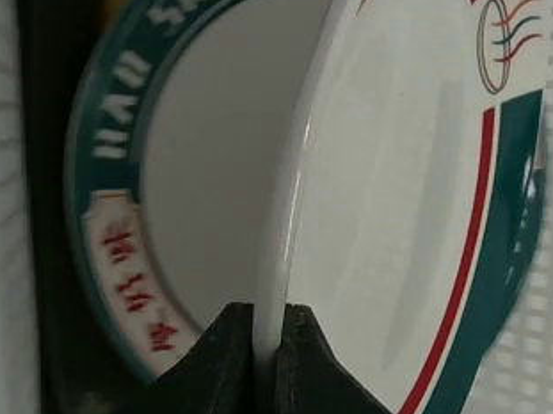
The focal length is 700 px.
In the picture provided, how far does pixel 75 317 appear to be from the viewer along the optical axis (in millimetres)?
237

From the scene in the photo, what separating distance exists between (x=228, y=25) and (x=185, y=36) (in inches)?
0.62

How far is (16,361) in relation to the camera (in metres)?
0.262

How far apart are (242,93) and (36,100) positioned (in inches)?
2.65

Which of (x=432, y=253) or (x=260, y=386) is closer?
(x=260, y=386)

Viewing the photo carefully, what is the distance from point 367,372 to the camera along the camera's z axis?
0.210m

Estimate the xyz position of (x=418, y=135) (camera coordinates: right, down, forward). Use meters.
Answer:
(0.041, -0.020, 0.201)

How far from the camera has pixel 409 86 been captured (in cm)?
19.1

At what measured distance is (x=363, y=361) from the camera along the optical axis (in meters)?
0.208

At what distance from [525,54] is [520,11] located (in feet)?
0.056

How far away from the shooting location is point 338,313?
0.639 ft

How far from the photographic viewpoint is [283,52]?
246 millimetres

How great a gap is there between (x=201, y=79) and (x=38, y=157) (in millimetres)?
59

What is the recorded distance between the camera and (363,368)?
0.683ft

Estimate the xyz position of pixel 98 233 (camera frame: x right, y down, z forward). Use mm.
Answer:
(-57, 9, 223)

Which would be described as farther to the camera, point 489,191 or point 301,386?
point 489,191

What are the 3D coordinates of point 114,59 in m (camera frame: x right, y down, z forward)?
(-0.050, -0.045, 0.218)

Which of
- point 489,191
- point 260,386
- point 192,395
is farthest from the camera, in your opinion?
point 489,191

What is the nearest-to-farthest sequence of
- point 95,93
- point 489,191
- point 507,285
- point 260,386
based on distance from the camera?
point 260,386, point 95,93, point 489,191, point 507,285

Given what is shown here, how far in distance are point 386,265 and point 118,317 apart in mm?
88

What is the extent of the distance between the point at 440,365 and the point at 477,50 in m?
0.108

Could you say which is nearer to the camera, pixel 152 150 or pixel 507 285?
pixel 152 150

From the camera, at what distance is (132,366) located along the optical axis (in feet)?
0.759
